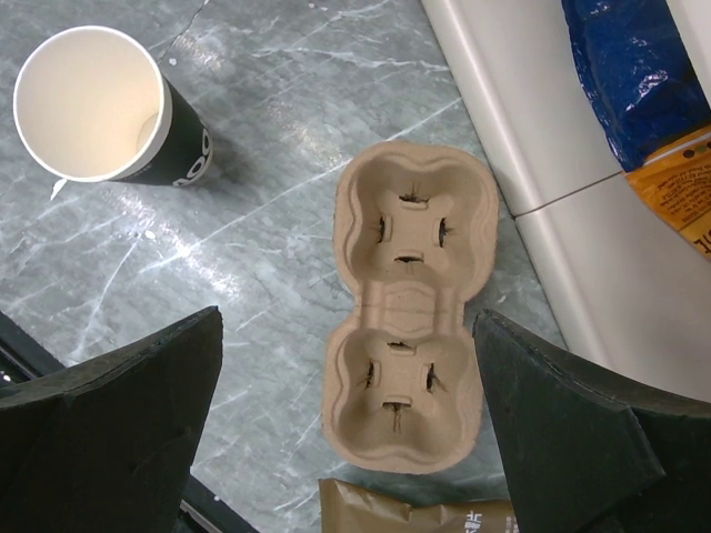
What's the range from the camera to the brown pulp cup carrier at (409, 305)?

Approximately 28.1 cm.

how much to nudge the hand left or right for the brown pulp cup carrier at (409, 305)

3.4 cm right.

